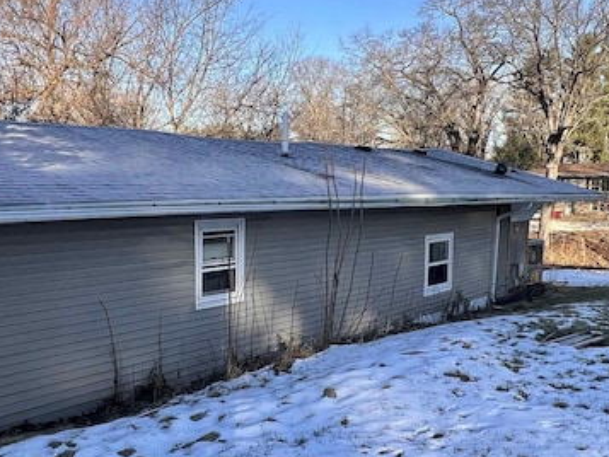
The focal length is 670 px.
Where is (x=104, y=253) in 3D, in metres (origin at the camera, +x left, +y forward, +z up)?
(2.17, 7.17, -0.27)

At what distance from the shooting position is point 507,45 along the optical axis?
33.6m

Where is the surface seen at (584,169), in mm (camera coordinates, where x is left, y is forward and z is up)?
(-17916, 44160, 3722)

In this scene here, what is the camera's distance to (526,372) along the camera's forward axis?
6.48 metres

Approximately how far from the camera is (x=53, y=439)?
5593mm

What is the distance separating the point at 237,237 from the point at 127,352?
2.10 meters

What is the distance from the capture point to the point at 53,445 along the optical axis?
5.42 metres

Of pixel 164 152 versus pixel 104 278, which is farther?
pixel 164 152

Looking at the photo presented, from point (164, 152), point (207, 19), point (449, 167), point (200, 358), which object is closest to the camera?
point (200, 358)

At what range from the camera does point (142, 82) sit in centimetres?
2617

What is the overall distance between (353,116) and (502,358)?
31.3 meters

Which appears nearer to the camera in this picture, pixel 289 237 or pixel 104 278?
pixel 104 278

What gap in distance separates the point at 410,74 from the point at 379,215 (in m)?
26.0

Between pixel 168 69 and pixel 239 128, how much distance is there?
12.9ft

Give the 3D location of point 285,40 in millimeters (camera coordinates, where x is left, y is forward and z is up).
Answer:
(845, 29359, 8105)

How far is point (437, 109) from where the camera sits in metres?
35.1

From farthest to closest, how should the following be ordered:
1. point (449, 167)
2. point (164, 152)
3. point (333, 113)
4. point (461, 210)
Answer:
point (333, 113) > point (449, 167) > point (461, 210) > point (164, 152)

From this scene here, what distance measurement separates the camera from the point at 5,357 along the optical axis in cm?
637

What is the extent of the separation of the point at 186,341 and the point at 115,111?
732 inches

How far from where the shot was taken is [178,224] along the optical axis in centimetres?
787

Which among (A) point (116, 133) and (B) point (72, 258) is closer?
(B) point (72, 258)

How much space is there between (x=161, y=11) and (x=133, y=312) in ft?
71.9

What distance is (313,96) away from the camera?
120 feet
